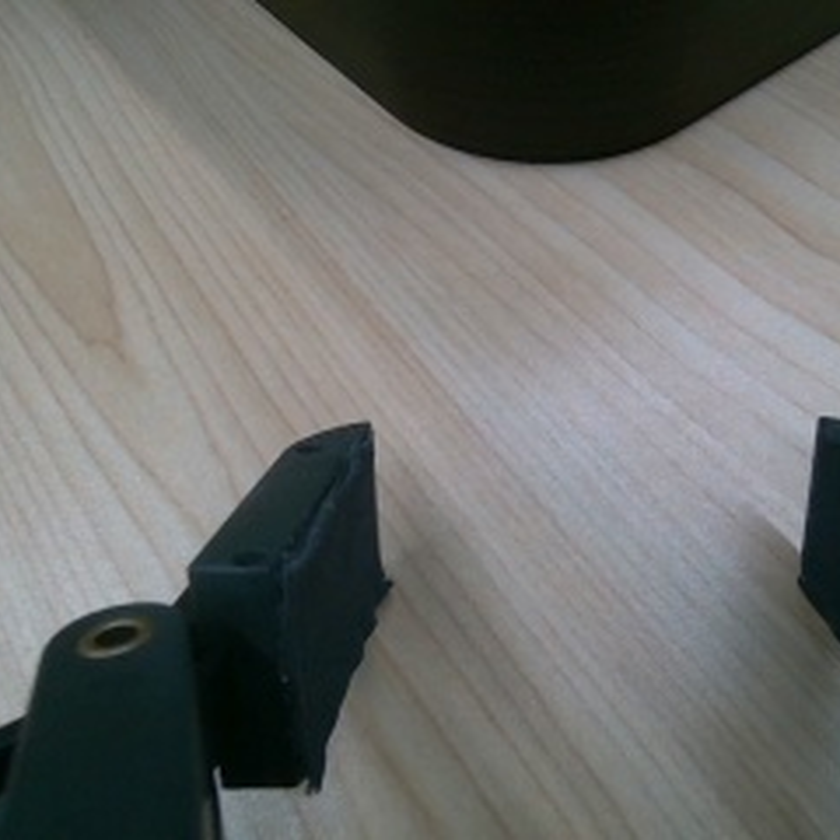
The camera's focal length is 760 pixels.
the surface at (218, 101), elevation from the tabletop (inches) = 0
